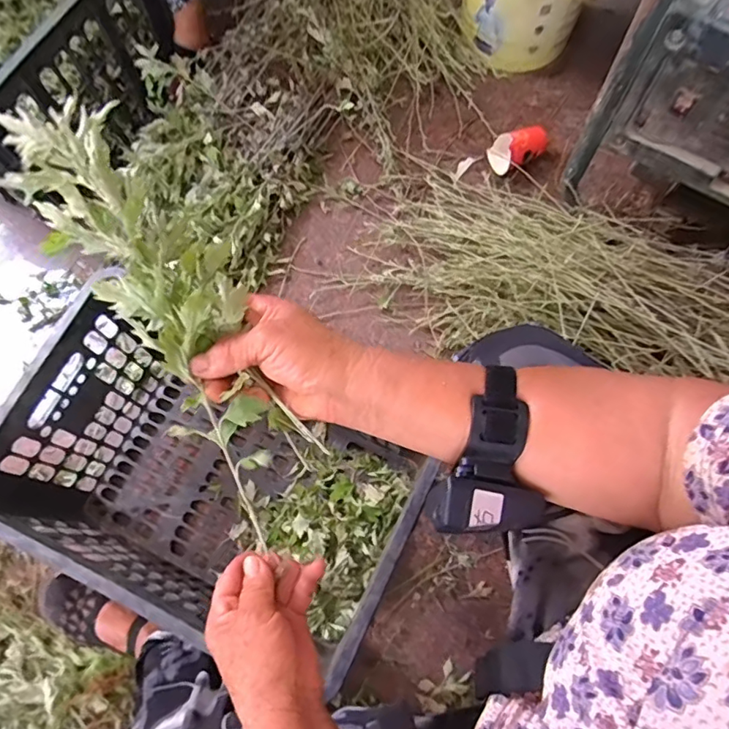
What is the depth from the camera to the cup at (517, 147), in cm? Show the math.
Opposite edges: (488, 162), (545, 130)
Actual size across the line of sight ≈ 12.8 cm
Size in pixels = √((545 − 488)² + (162 − 130)²) = 65 px
Focal length ≈ 520 px
Depth = focal length × actual size ÷ size in pixels = 520 × 12.8 ÷ 65 = 102.4 cm
